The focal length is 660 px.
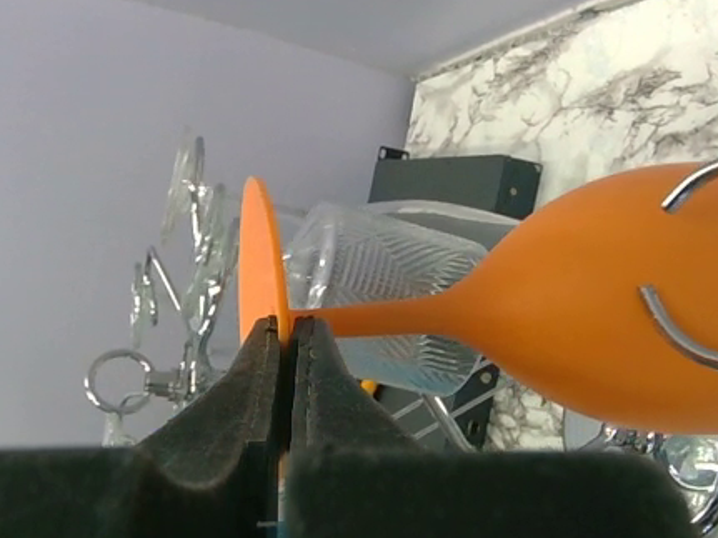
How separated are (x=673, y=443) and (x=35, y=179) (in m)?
0.714

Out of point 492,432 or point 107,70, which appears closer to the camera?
point 492,432

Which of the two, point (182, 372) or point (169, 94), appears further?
point (169, 94)

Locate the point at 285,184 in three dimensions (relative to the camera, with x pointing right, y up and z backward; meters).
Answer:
(-0.100, 0.116, -0.882)

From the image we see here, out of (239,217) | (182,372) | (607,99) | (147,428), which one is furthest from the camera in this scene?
(147,428)

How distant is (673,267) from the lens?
6.43 inches

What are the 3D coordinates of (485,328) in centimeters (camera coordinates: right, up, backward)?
(3.3, -1.6, -17.6)

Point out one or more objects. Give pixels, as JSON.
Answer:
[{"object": "orange wine glass", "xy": [653, 293]}]

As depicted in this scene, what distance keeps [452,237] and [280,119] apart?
0.645 metres

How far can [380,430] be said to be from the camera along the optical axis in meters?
0.084

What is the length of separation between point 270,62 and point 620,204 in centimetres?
75.9

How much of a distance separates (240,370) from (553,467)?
0.269 feet

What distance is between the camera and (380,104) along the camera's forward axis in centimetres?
92.8

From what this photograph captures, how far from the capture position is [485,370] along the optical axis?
24.27 inches

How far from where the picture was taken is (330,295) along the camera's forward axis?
241 millimetres

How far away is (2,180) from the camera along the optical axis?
74.9 cm

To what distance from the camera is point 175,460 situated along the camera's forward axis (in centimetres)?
7.2

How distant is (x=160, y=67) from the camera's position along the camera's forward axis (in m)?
0.808
